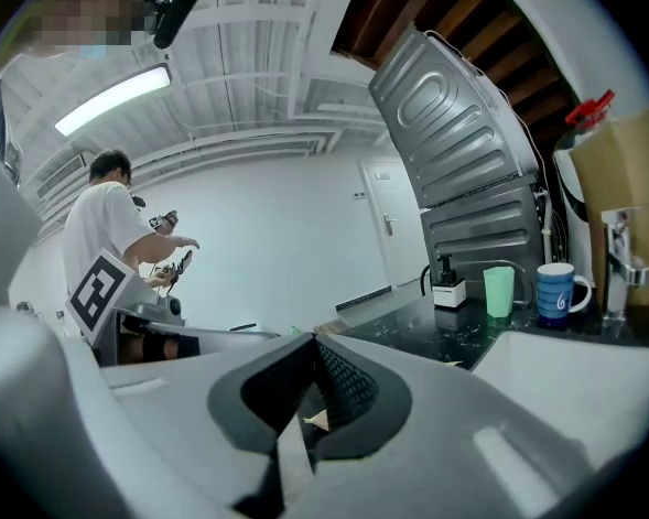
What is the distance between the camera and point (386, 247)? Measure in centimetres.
Around 234.1 centimetres.
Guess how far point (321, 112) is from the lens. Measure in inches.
About 58.6 inches.
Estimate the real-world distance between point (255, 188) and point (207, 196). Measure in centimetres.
Straight line: 60.8 centimetres.
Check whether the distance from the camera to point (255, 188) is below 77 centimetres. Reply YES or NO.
NO.
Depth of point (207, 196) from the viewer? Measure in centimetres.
Estimated at 171.1 centimetres.
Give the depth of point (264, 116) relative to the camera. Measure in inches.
It's roughly 60.8 inches from the lens.
